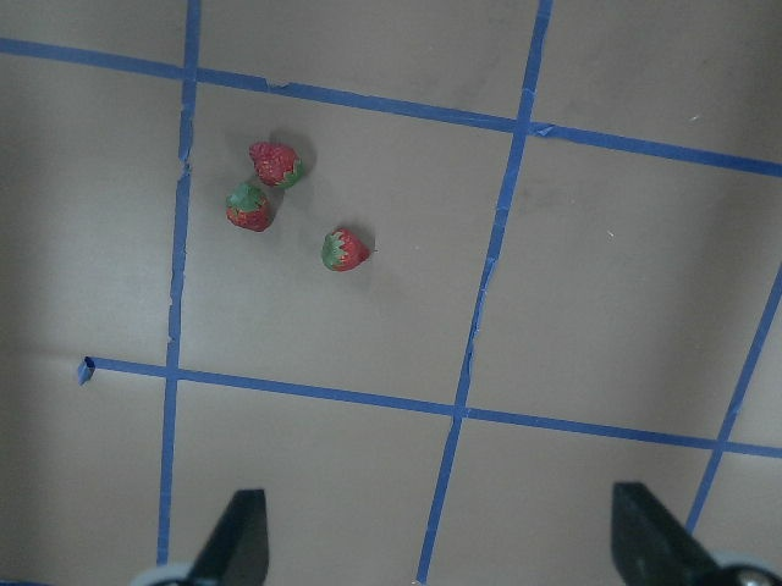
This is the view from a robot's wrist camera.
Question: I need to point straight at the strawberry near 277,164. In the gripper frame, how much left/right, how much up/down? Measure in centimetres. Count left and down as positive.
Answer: (9.5, -12.4)

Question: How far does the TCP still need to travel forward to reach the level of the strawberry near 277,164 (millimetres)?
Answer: 247

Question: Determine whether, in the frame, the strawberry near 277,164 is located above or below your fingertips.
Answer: above

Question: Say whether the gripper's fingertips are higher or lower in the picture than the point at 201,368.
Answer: lower

